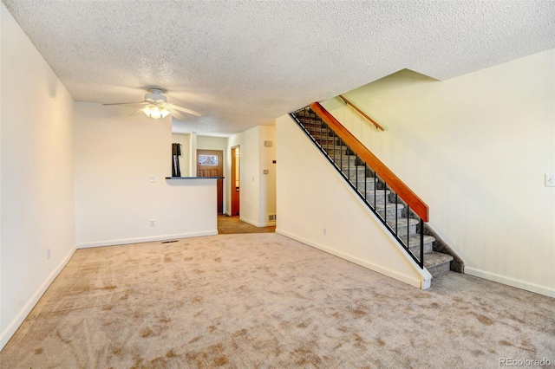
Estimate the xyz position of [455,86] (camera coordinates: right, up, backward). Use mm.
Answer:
(2079, 1148, -3150)

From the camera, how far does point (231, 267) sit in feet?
11.0

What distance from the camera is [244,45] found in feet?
7.81

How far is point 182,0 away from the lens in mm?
1778

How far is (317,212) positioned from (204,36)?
2.95 m

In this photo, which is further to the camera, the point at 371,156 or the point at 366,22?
the point at 371,156

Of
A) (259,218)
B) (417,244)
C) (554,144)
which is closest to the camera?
(554,144)

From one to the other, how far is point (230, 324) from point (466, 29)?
2.94 meters

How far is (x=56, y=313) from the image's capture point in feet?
7.23

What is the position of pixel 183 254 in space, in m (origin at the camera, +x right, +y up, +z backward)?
(-1.37, -1.01, -3.93)

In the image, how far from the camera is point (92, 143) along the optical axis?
4.29 meters

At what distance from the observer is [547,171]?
254 centimetres

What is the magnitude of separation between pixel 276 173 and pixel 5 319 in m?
4.46

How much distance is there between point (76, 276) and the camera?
3.03 metres

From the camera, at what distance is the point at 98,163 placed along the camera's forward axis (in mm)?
4324

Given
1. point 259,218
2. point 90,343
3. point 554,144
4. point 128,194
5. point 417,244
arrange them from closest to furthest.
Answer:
point 90,343 → point 554,144 → point 417,244 → point 128,194 → point 259,218

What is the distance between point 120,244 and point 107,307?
2425 millimetres

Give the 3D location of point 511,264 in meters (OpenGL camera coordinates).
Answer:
(2.41, -0.83, -2.79)

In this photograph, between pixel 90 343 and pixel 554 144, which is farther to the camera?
pixel 554 144

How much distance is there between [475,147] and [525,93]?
642mm

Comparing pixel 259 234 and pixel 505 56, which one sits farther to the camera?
pixel 259 234

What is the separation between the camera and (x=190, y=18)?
1.98 m

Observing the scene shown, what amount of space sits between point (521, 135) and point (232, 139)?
6.24 meters
